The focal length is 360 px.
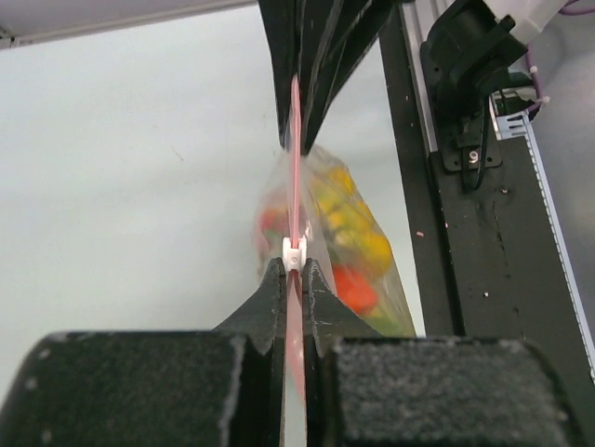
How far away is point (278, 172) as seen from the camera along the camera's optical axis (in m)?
0.486

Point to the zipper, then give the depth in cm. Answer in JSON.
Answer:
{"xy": [296, 140], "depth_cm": 15.6}

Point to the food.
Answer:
(358,247)

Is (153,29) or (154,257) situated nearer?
(154,257)

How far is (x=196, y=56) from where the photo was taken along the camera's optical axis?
1.859 feet

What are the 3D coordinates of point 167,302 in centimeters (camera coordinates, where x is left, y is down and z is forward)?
(16.9, 9.6, 46.1)

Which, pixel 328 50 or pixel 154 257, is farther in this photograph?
pixel 154 257

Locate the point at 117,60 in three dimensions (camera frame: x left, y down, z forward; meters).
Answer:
(0.299, -0.270, 0.587)

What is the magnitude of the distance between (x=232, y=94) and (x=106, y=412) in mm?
554

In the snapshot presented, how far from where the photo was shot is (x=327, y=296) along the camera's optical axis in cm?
10.5

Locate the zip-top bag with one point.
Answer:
(279, 200)

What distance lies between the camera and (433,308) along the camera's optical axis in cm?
41.5

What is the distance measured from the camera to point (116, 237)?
1.628ft

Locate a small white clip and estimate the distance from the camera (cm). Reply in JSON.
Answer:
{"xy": [295, 251], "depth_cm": 14.1}

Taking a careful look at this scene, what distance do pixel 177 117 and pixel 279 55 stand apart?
0.443 metres

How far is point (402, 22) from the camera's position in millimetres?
536

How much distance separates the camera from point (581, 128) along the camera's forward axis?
446mm

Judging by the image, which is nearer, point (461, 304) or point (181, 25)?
point (461, 304)

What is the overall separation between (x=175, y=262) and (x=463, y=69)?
401mm

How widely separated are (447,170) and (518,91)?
0.485 ft

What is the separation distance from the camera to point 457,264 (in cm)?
42.1
